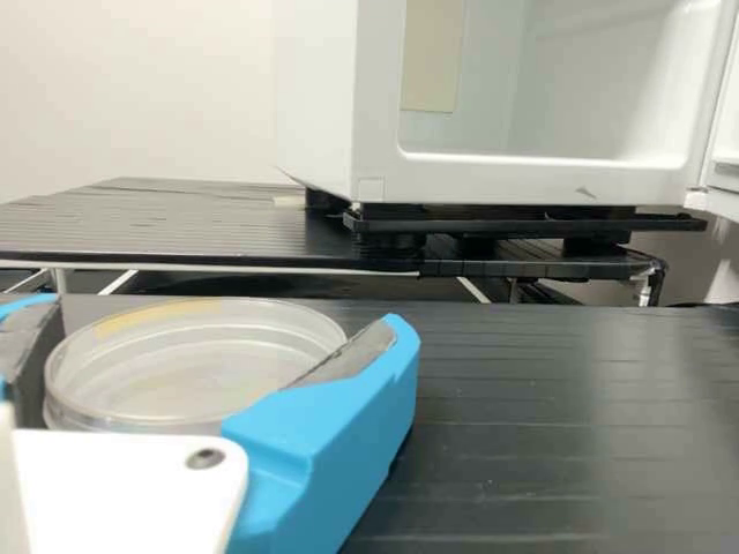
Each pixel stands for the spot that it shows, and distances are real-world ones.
Calculate the distance from the point at (x=695, y=59) to the point at (x=689, y=206).
=> 11.8 cm.
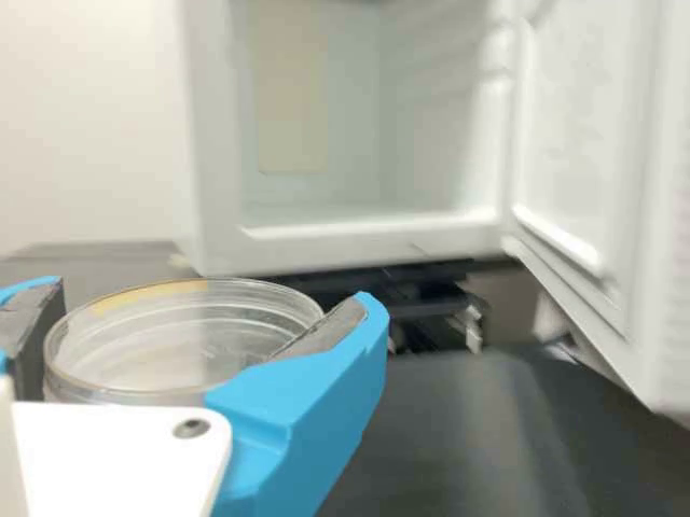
Calculate the distance from the point at (x=341, y=66) to the point at (x=408, y=28).
=> 10.2 cm.
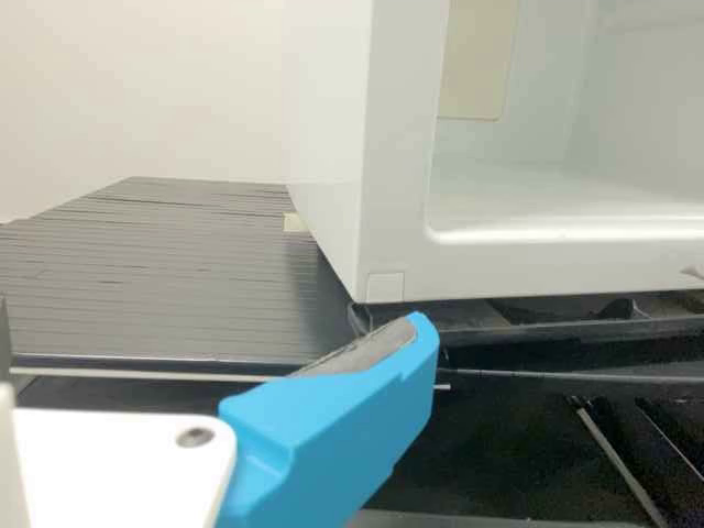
Calculate the distance from the point at (x=645, y=271) to the point at (x=678, y=138).
=> 20.8 cm.
